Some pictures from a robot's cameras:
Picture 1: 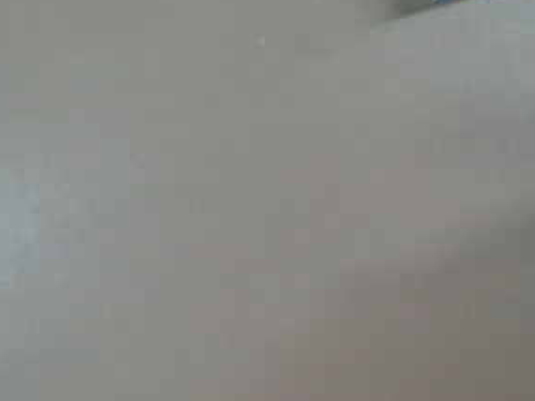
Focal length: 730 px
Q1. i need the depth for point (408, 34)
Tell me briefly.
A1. Looking through the camera, point (408, 34) is about 0.437 m away.

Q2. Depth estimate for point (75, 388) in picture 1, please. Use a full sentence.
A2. The distance between the lens and point (75, 388) in picture 1 is 0.447 m.

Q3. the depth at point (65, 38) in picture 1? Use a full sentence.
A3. In camera coordinates, point (65, 38) in picture 1 has a depth of 0.441 m.

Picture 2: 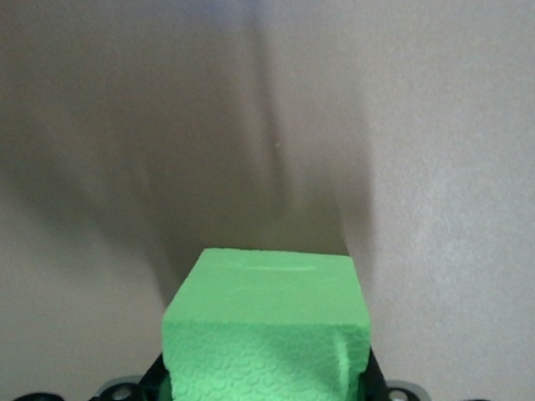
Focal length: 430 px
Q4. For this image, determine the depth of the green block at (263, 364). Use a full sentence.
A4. The green block at (263, 364) is at a depth of 0.120 m.

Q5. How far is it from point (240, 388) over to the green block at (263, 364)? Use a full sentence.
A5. Measured in 3D, the distance from point (240, 388) to the green block at (263, 364) is 0.010 m.

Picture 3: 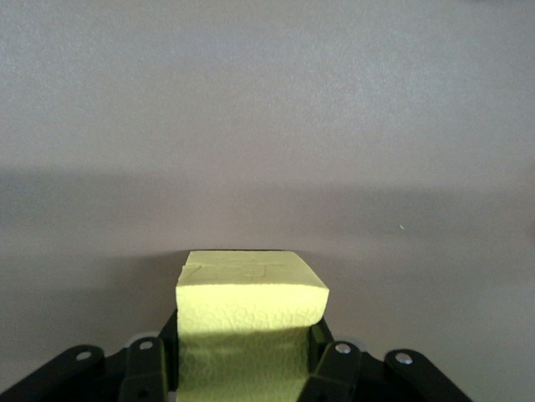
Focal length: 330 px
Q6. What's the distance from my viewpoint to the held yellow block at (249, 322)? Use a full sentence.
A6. In camera coordinates, the held yellow block at (249, 322) has a depth of 0.126 m.

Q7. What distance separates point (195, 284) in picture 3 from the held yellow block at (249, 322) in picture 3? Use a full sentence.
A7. Between point (195, 284) in picture 3 and the held yellow block at (249, 322) in picture 3, the distance is 0.026 m.

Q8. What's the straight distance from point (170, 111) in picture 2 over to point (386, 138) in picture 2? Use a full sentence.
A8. Measured point to point, point (170, 111) in picture 2 and point (386, 138) in picture 2 are 0.081 m apart.

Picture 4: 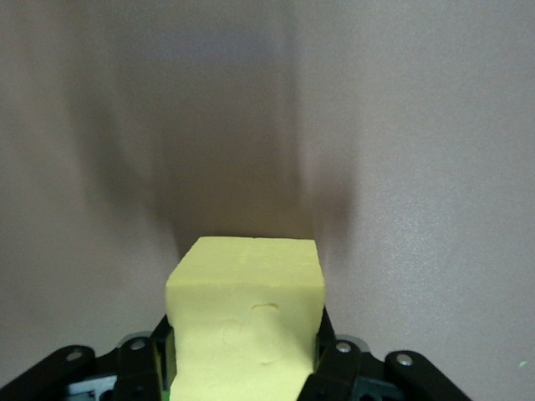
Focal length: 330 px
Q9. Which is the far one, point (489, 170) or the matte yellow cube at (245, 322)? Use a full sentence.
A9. As for point (489, 170) and the matte yellow cube at (245, 322), the farther away is point (489, 170).

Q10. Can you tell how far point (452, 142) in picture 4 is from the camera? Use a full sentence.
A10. The camera sees point (452, 142) in picture 4 at a depth of 0.150 m.

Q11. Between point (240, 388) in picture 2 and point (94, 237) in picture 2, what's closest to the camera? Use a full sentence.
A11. Between point (94, 237) in picture 2 and point (240, 388) in picture 2, the nearer to the camera turns out to be point (240, 388) in picture 2.

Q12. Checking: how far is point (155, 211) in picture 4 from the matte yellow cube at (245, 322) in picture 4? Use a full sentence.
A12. Point (155, 211) in picture 4 and the matte yellow cube at (245, 322) in picture 4 sit about 0.091 m from each other.

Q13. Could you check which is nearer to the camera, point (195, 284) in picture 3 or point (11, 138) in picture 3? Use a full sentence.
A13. From the camera's viewpoint, the closer of point (195, 284) in picture 3 and point (11, 138) in picture 3 is point (195, 284) in picture 3.

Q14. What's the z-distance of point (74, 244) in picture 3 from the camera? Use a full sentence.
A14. Point (74, 244) in picture 3 appears at a camera distance of 0.176 m.

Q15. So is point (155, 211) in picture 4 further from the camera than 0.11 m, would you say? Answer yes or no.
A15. Yes

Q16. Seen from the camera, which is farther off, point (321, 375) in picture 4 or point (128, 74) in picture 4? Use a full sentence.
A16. Comparing how far point (321, 375) in picture 4 and point (128, 74) in picture 4 are from the camera, the farther is point (128, 74) in picture 4.

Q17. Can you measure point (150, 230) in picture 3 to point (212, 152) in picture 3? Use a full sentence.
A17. The 3D distance between point (150, 230) in picture 3 and point (212, 152) in picture 3 comes to 0.056 m.

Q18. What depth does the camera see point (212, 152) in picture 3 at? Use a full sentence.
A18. The estimated depth of point (212, 152) in picture 3 from the camera is 0.178 m.

